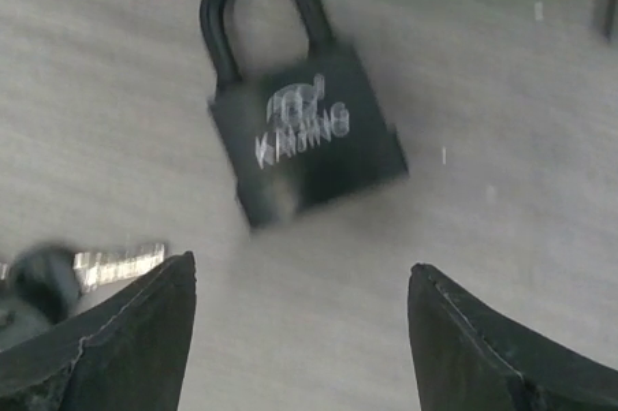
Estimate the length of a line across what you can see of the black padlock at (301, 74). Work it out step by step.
True size ~ 5.1 cm
Endpoints: (210, 109), (356, 54)
Apparent size = sqrt((356 - 210)**2 + (109 - 54)**2) = 156 px
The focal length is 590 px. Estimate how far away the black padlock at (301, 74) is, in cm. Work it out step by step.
Distance = focal length * true size / apparent size = 590 * 5.1 / 156 = 19.3 cm
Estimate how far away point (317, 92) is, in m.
0.187
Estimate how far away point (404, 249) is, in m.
0.218
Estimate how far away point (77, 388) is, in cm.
7.8
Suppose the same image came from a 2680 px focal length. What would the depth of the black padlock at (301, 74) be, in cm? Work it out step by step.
Distance = focal length * true size / apparent size = 2680 * 5.1 / 156 = 87.6 cm
